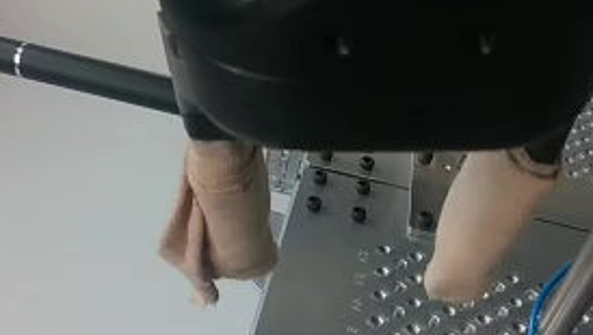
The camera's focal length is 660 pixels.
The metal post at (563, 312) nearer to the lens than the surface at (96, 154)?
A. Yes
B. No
A
